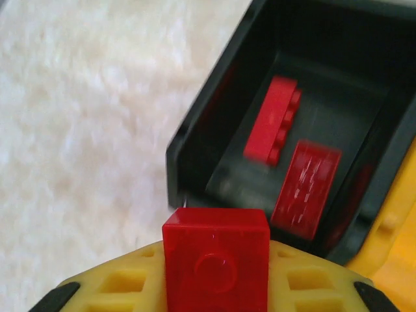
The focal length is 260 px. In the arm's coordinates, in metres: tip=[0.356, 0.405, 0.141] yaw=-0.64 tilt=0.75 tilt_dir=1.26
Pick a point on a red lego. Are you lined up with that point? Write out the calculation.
Red lego: pixel (215, 254)
Going straight down, the gripper lands at: (209, 255)
Gap right in the image ≈ 0.008 m
Gap up in the image ≈ 0.002 m
Image right, in the arm's axes = (cos(yaw), sin(yaw)) = (cos(-0.64), sin(-0.64)) = (0.802, -0.597)
Image up, in the arm's axes = (-sin(yaw), cos(yaw)) = (0.597, 0.802)
Move = gap right × image right + gap up × image up = 0.008 × (0.802, -0.597) + 0.002 × (0.597, 0.802) = (0.008, -0.003) m
Goal = tip + move = (0.356, 0.405) + (0.008, -0.003) = (0.364, 0.402) m
Distance to move = √(0.008² + (-0.003)²) = 0.009 m
Lined up (within 0.02 m)? 0.009 < 0.02, so yes
